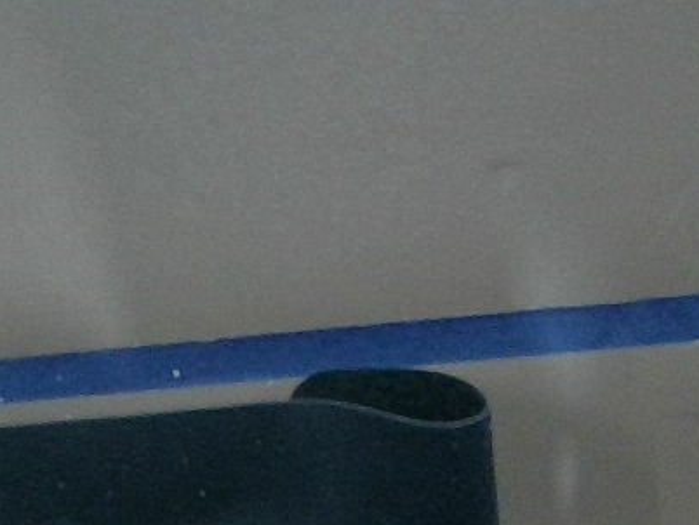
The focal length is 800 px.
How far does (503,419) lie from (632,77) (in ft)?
0.253

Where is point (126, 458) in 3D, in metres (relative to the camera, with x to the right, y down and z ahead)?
(-0.049, 0.043, 0.175)

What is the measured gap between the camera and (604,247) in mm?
170

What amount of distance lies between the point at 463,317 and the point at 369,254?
24 mm

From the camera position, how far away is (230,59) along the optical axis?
166 millimetres

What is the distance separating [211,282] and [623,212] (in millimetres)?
88

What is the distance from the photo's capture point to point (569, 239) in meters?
0.170

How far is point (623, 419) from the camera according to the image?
176 millimetres

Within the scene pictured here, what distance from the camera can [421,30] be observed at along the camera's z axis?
16.4 centimetres

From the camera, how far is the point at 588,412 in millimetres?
176

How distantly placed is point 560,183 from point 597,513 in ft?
0.242

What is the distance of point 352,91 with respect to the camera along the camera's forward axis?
0.166 metres

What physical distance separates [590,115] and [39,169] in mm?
116

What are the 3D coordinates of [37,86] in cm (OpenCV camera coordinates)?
(-6.6, -3.7, 16.8)

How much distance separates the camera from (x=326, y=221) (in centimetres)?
17.1

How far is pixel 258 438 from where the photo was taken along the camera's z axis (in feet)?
0.558

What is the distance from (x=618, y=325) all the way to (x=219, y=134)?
0.307ft

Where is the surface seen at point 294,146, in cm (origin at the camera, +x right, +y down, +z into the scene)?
(-1.2, -2.4, 16.8)
